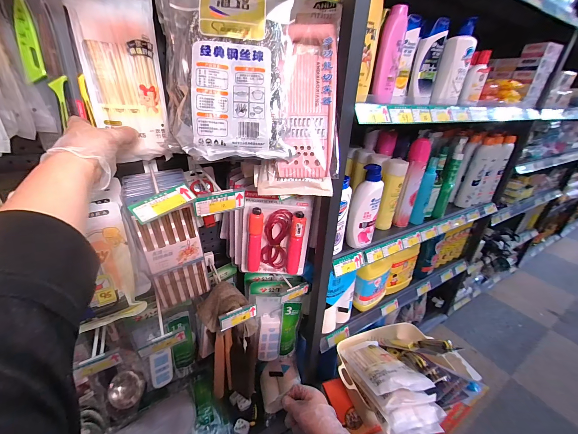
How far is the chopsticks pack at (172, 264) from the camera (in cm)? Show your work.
Opposite edges: (164, 215), (189, 299)
True size ≈ 19.9 cm
Size in the image = sqrt((189 - 164)^2 + (299 - 215)^2) = 88 px
Focal length ≈ 240 px
Distance = focal length * true size / size in the image = 240 * 19.9 / 88 = 54.3 cm
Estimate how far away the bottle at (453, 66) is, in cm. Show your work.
Opposite edges: (470, 17), (440, 105)
True size ≈ 21.6 cm
Size in the image = sqrt((470 - 440)^2 + (105 - 17)^2) = 93 px
Distance = focal length * true size / size in the image = 240 * 21.6 / 93 = 55.7 cm
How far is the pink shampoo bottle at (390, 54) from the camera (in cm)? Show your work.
Opposite edges: (400, 4), (378, 103)
True size ≈ 20.7 cm
Size in the image = sqrt((400 - 378)^2 + (103 - 4)^2) = 101 px
Distance = focal length * true size / size in the image = 240 * 20.7 / 101 = 49.2 cm
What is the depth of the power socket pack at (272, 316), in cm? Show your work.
Opposite edges: (262, 281), (274, 360)
True size ≈ 25.0 cm
Size in the image = sqrt((274 - 262)^2 + (360 - 281)^2) = 80 px
Distance = focal length * true size / size in the image = 240 * 25.0 / 80 = 75.0 cm
